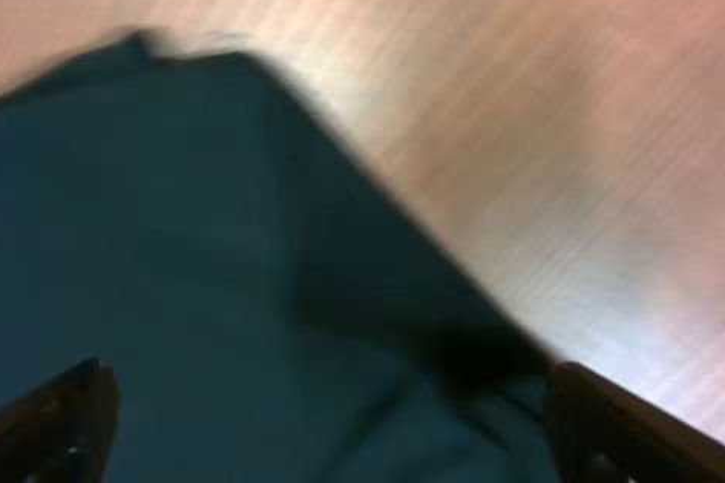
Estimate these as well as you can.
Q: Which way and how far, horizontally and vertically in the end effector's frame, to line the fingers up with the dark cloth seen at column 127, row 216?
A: 0.093m left, then 0.028m down
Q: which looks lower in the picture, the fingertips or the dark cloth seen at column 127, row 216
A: the fingertips
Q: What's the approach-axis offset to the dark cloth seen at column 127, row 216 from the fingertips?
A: about 0.131m
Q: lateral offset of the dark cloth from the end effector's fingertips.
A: 0.093m left
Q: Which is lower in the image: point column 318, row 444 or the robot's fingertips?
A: point column 318, row 444
